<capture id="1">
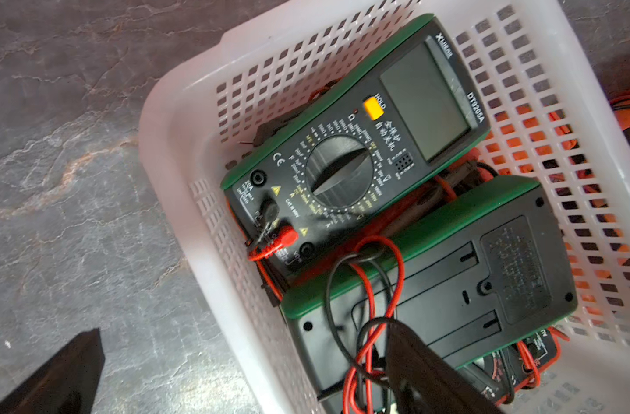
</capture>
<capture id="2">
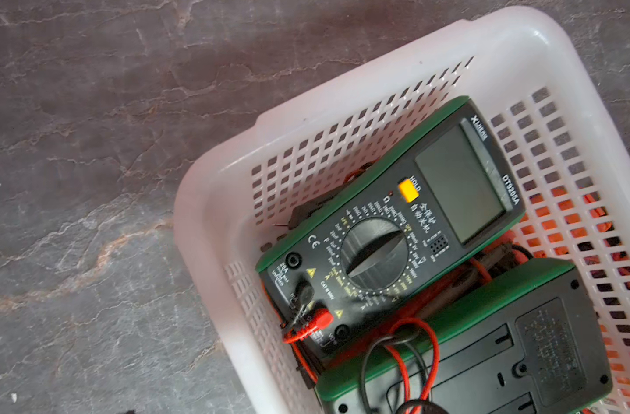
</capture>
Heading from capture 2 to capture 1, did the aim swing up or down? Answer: down
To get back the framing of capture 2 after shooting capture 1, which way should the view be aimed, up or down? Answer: up
